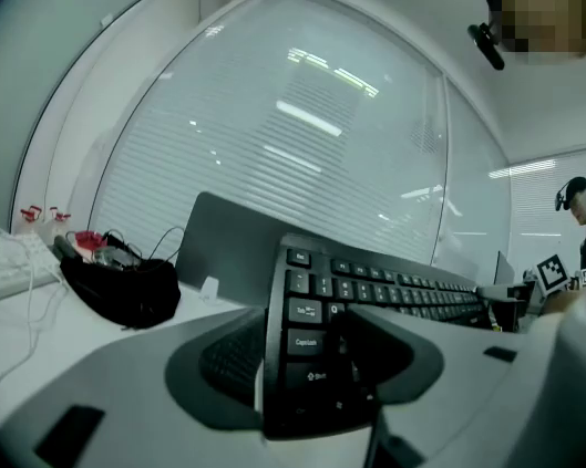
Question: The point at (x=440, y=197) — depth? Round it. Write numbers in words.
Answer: fifty-seven centimetres

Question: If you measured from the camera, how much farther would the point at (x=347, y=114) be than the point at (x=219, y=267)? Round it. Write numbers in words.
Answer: nine centimetres

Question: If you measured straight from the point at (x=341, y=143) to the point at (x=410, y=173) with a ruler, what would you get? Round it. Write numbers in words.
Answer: thirty-one centimetres

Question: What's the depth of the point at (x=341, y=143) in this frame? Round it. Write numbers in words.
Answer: forty-eight centimetres

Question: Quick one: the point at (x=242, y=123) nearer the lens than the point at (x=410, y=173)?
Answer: yes

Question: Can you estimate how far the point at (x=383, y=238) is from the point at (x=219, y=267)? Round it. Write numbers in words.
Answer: fifty centimetres

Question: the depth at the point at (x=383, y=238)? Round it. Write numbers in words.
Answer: fifty-one centimetres

